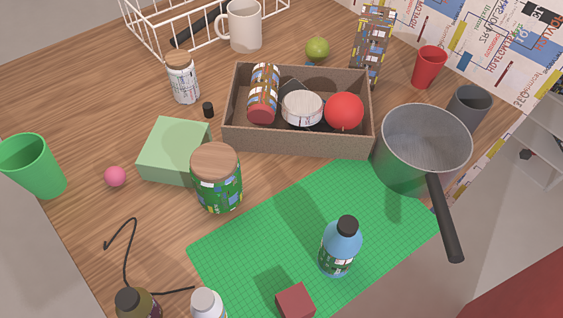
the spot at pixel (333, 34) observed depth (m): 1.022
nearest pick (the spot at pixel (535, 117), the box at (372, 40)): box at (372, 40)
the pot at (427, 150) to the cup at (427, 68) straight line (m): 0.200
